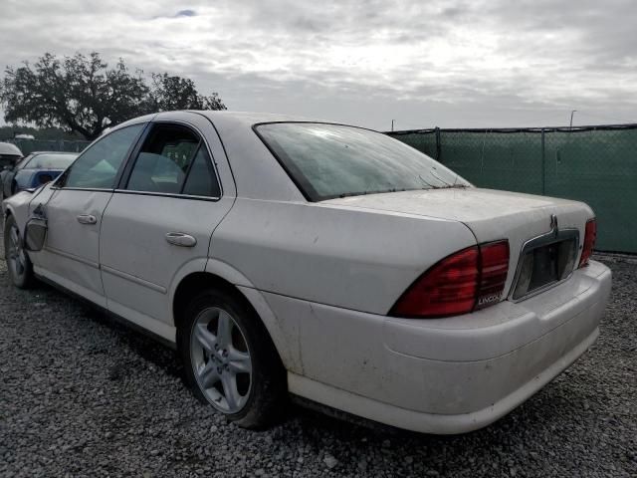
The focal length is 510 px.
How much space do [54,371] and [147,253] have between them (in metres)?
0.99

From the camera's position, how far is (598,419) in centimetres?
255

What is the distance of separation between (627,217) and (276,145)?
554 centimetres

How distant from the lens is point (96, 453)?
223 centimetres

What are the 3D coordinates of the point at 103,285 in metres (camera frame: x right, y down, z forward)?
(-1.37, 0.29, 3.24)

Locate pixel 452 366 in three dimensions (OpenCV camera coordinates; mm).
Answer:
(443, 423, 1690)

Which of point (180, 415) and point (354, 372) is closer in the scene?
point (354, 372)

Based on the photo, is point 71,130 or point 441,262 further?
point 71,130

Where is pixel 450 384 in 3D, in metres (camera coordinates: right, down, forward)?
(0.44, 0.49, 1.71)

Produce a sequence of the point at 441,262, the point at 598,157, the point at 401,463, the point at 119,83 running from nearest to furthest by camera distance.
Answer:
the point at 441,262 < the point at 401,463 < the point at 598,157 < the point at 119,83

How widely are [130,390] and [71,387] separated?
33cm

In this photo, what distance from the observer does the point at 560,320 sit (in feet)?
6.82

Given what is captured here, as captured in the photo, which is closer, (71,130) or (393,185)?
(393,185)

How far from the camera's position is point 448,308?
1.76 m

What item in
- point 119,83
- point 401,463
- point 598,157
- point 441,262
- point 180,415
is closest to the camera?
point 441,262

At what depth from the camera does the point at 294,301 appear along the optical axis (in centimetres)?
201

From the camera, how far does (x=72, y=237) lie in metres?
3.53

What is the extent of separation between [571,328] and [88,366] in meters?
2.68

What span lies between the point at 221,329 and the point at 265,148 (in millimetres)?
875

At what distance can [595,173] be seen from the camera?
6438 mm

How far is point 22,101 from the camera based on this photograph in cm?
3991

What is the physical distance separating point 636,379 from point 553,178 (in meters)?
4.20

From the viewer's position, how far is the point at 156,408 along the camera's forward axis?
264 cm
